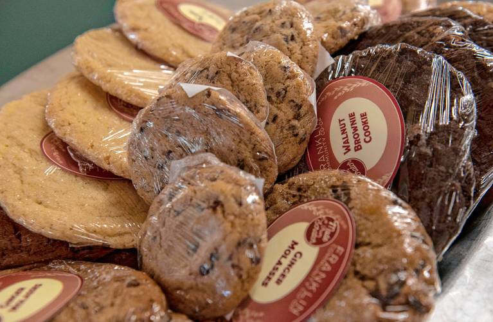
Which sits in front relative to the camera, the pale yellow cookie at column 89, row 123 or the round red label at column 358, row 130?

The round red label.

Of the spot at pixel column 135, row 141 and the spot at pixel column 201, row 251, which is a longer way from the camera?

The spot at pixel column 135, row 141.

Camera distance of the spot at pixel column 420, row 114?

0.351 metres.

